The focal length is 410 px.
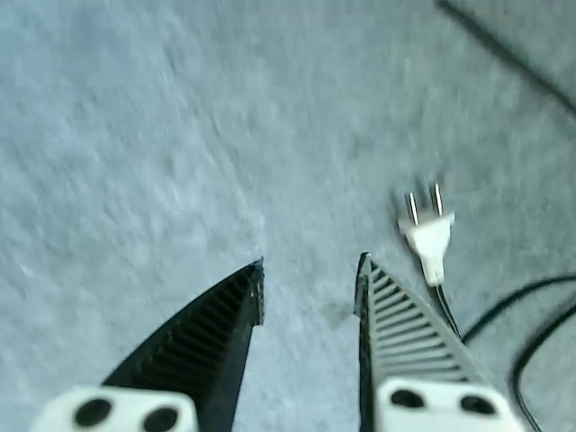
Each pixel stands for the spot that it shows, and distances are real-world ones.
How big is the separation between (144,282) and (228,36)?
0.118 meters

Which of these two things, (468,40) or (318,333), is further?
(318,333)

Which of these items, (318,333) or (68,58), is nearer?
(68,58)

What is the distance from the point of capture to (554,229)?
0.668ft

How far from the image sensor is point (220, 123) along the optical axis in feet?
0.567

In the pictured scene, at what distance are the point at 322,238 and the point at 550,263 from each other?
4.75 inches

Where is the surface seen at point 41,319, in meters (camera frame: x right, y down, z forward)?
(-0.120, 0.050, 0.199)

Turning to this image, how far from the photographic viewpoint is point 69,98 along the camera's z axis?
16.5cm

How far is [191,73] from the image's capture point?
16.5 cm

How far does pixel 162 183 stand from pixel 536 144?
171mm

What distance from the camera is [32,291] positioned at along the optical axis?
0.635ft

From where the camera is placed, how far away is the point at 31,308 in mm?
197

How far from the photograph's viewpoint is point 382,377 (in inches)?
3.18

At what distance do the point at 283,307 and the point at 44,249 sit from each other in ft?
0.378

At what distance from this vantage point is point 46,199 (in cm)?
17.9

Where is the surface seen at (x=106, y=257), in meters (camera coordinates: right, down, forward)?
(-0.085, 0.019, 0.190)

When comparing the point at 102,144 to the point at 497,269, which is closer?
the point at 102,144
